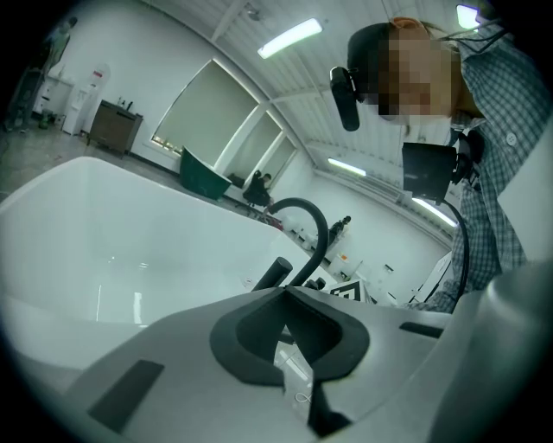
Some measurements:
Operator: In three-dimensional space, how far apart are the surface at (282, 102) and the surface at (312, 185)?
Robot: Close to 317 centimeters.
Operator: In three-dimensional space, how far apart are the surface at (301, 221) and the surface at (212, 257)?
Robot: Close to 438 centimeters.
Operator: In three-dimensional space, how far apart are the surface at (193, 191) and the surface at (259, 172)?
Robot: Close to 185 centimeters.
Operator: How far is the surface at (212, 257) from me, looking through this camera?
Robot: Its depth is about 90 centimeters.
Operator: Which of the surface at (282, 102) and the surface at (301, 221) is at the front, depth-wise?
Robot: It's the surface at (282, 102).
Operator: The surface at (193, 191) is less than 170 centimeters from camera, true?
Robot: no
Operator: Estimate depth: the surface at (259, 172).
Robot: 356 centimeters from the camera.
